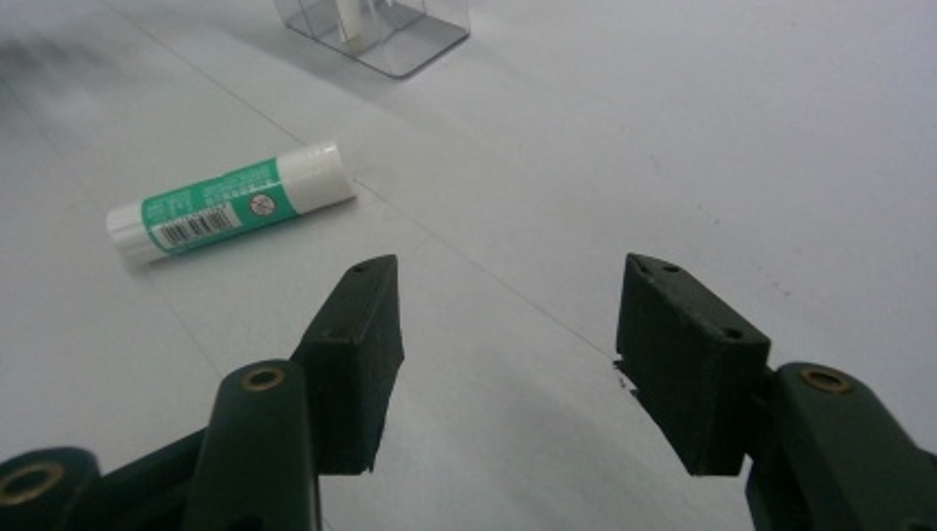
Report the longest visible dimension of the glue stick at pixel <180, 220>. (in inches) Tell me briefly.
around 3.7 in
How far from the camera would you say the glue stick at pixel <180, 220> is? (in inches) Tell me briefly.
Somewhere near 7.4 in.
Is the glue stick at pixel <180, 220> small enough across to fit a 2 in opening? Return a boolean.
True
